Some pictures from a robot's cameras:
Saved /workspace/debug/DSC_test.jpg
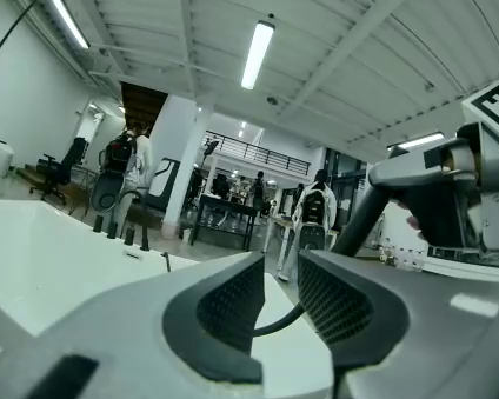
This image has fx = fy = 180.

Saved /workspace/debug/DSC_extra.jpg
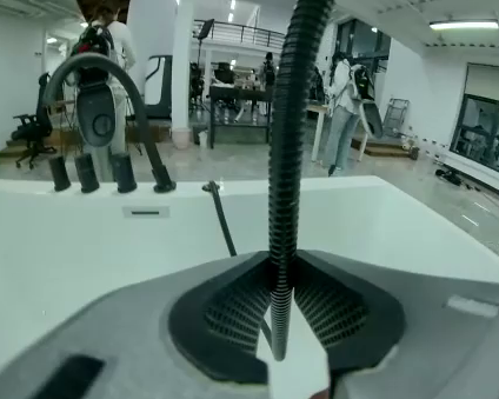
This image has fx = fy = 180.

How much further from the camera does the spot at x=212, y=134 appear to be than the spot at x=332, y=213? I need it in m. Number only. 1.92
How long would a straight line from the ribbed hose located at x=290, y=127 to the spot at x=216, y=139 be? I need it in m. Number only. 2.95
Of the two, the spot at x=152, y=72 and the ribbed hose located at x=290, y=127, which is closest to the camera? ribbed hose located at x=290, y=127
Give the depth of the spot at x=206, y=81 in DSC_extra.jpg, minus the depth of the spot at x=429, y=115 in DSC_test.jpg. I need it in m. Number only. 4.65
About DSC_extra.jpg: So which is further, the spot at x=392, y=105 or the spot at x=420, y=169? spot at x=392, y=105
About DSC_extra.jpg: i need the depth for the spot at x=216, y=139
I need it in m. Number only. 2.80
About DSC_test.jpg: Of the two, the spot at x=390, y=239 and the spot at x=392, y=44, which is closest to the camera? spot at x=392, y=44
